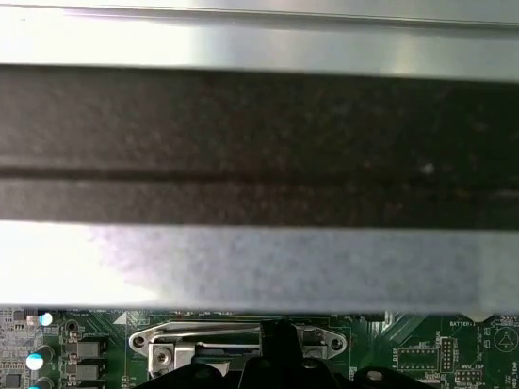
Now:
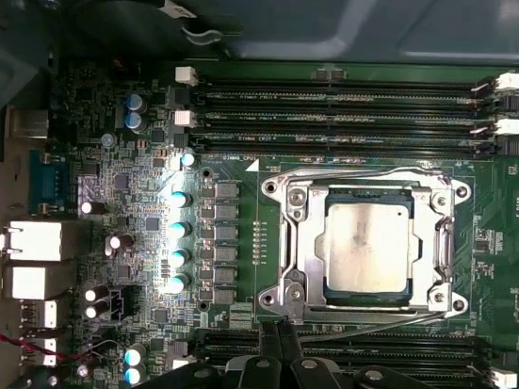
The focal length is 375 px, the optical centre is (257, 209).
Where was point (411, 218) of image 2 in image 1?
hidden
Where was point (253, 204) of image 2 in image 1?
[121, 358]
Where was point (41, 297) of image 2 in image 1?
out of view
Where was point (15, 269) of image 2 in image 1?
out of view
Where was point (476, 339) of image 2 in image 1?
out of view
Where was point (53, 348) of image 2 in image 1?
out of view
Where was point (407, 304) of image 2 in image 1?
out of view
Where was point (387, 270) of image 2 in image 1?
out of view
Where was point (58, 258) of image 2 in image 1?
out of view
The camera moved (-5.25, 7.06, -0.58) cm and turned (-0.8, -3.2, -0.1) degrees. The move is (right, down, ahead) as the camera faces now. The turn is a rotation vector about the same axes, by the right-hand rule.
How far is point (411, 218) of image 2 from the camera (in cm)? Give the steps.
In image 1: hidden, so can't triangulate
Depth ≈ 17.8 cm
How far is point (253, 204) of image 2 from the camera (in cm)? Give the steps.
In image 1: (121, 358)
Lens distortion: small
Corrected for the turn = (121, 358) rotated by (0.8, 3.2, 0.1) degrees = (145, 349)
Shift in y = 349 − 204 = 145 px
Pixels from centre = 349 − 209 = 140 px
Depth = (focal length × move down − pixels from centre × move ahead) ÷ shift = (375 × 7.06 − 140 × (-0.58)) ÷ 145 = (2647.5 − (-81.2)) ÷ 145 = 2728.7 ÷ 145 = 18.8 cm
